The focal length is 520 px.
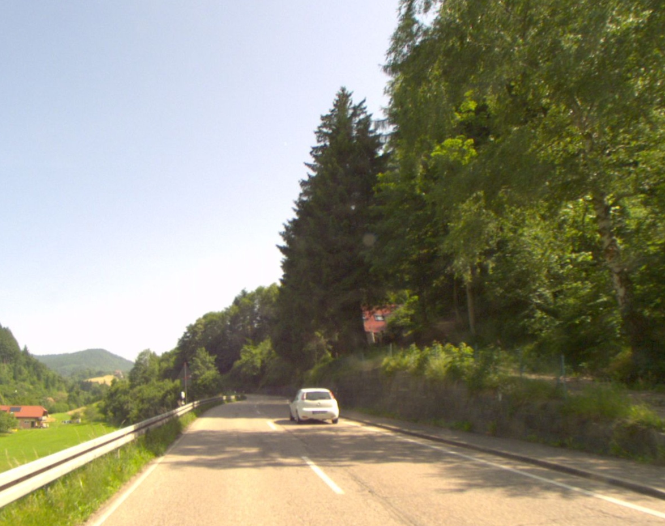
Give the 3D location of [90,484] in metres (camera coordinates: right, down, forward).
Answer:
(-3.47, 3.09, 6.46)

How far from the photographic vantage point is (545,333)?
21.5m

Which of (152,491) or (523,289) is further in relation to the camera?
(523,289)

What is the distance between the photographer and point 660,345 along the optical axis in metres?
15.8

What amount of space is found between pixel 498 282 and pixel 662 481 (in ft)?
60.6

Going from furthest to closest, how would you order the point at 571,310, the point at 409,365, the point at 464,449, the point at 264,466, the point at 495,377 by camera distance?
the point at 571,310
the point at 409,365
the point at 495,377
the point at 464,449
the point at 264,466

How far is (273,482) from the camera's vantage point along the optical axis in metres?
8.27

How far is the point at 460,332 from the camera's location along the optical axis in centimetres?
3402

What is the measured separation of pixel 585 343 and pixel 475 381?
266 inches

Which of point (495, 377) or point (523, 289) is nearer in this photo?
point (495, 377)

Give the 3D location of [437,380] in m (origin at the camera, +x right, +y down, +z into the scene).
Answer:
(3.52, 4.12, 18.63)

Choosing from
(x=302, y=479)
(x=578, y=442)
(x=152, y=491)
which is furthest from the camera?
(x=578, y=442)

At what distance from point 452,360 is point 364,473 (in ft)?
29.1

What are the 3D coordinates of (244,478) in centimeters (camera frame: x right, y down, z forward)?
(-158, 384, 869)

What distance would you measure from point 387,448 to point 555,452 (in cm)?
364

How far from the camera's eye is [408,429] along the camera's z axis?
16906 mm

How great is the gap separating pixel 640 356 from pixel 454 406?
4.91 metres

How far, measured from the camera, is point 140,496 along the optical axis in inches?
278

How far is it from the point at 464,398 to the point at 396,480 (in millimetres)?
8365

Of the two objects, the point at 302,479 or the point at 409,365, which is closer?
the point at 302,479

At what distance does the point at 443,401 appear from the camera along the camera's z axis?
58.2ft

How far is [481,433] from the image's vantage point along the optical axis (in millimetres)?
14799

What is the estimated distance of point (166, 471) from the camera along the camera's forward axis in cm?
939
